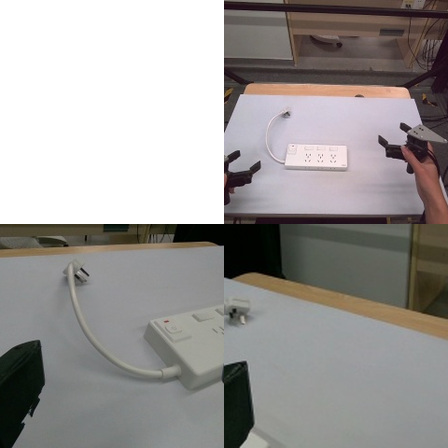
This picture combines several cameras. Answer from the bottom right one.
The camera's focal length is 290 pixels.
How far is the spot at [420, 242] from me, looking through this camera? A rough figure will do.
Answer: roughly 142 cm
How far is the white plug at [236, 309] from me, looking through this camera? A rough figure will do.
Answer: roughly 47 cm
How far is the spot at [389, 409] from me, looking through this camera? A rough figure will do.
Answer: roughly 30 cm
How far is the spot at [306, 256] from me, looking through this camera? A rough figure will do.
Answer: roughly 182 cm
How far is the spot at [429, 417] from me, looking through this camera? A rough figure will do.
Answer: roughly 28 cm
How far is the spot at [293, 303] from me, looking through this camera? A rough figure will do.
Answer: roughly 54 cm
